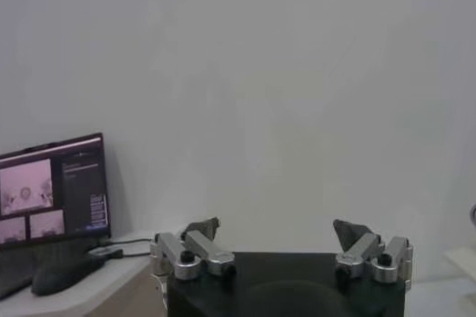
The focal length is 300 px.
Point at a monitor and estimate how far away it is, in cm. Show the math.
Position in the image: (45, 182)
Edges: (37, 146), (51, 241)
Apparent span = √((51 − 37)² + (241 − 146)²) = 96 px
Actual span ≈ 22.9 cm
Distance from the camera = focal length × actual span ÷ apparent span = 300 × 22.9 ÷ 96 = 71.6 cm
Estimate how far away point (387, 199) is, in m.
0.637
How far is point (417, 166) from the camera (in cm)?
62.6
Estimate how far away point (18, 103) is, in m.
0.746
